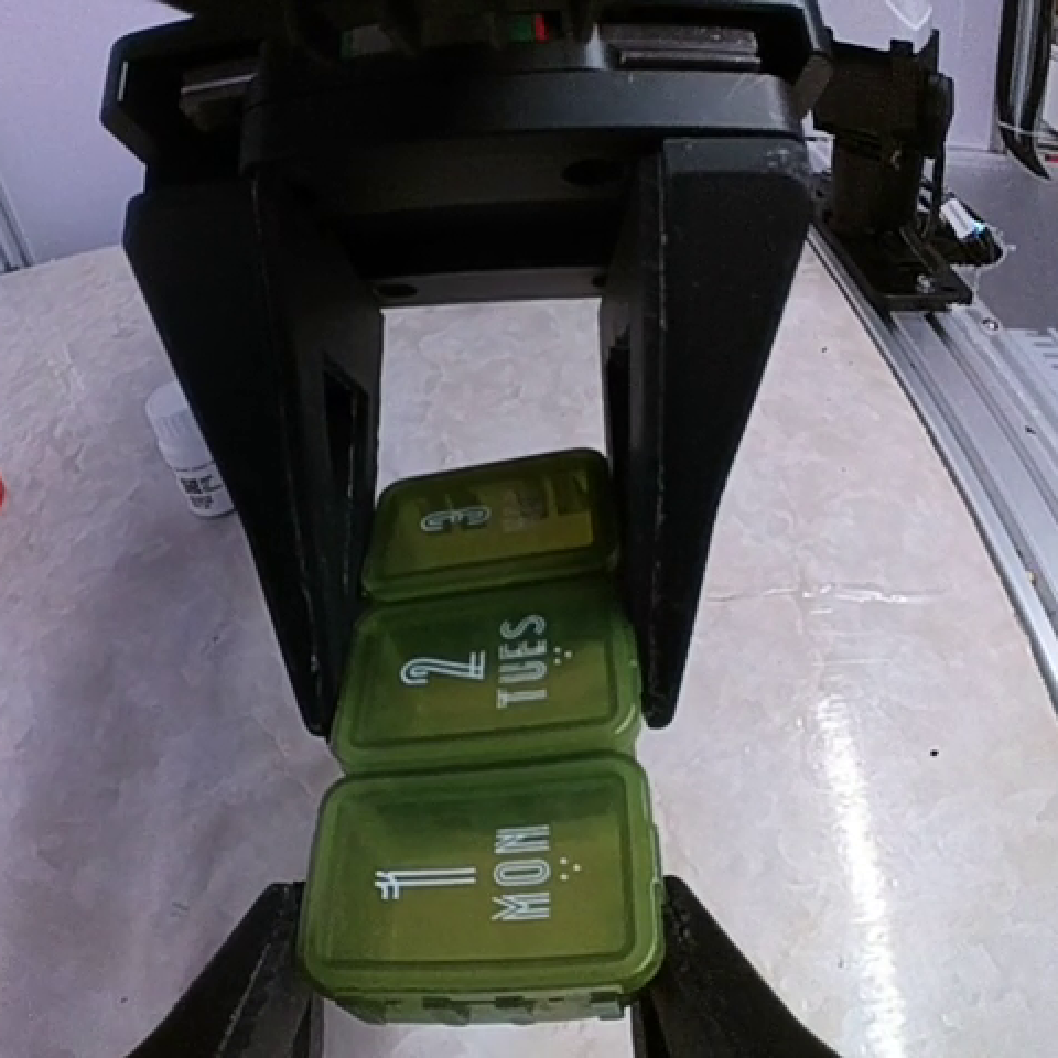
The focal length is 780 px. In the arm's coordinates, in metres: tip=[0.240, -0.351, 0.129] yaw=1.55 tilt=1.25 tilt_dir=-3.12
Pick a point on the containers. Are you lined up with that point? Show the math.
Containers: at (483, 871)
Spot straight below the gripper: (472, 915)
Offset right in the picture ≈ 0.004 m
Offset up in the picture ≈ -0.002 m
Picture right, in the arm's axes = (cos(yaw), sin(yaw)) = (cos(1.55), sin(1.55)) = (0.021, 1.000)
Picture up, in the arm's axes = (-sin(yaw), cos(yaw)) = (-1.000, 0.021)
Move = offset right * picture right + offset up * picture up = 0.004 * (0.021, 1.000) + (-0.002) * (-1.000, 0.021) = (0.002, 0.004) m
Goal = tip + move = (0.240, -0.351) + (0.002, 0.004) = (0.242, -0.347) m
Distance to move = sqrt(0.002^2 + 0.004^2) = 0.004 m
Lined up (within 0.02 m)? 0.004 < 0.02, so yes
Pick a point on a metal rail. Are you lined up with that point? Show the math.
Metal rail: at (1056, 574)
Spot straight below the gripper: (472, 915)
Offset right in the picture ≈ 0.224 m
Offset up in the picture ≈ 0.131 m
Picture right, in the arm's axes = (cos(yaw), sin(yaw)) = (cos(1.55), sin(1.55)) = (0.021, 1.000)
Picture up, in the arm's axes = (-sin(yaw), cos(yaw)) = (-1.000, 0.021)
Move = offset right * picture right + offset up * picture up = 0.224 * (0.021, 1.000) + 0.131 * (-1.000, 0.021) = (-0.126, 0.227) m
Goal = tip + move = (0.240, -0.351) + (-0.126, 0.227) = (0.114, -0.124) m
Distance to move = sqrt((-0.126)^2 + 0.227^2) = 0.260 m
Lined up (within 0.02 m)? 0.260 >= 0.02, so no
